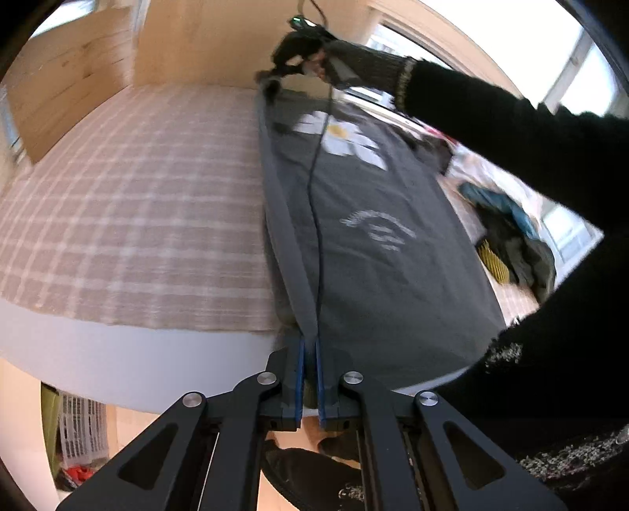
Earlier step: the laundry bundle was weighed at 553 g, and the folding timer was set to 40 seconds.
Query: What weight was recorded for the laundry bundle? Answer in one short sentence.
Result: The laundry bundle was recorded at 553 g.
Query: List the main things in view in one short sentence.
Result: A dark grey garment with a white flower, a plaid cover, a pile of clothes, a cable, a gloved hand and black gripper arms are in view.
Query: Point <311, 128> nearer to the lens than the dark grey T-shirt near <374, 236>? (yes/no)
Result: no
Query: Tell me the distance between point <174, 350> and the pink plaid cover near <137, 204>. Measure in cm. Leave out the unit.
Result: 16.8
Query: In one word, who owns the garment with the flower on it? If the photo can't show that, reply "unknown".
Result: Unknown
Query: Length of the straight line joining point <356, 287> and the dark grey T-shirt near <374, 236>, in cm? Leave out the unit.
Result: 7.8
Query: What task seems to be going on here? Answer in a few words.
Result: Handling or folding a garment
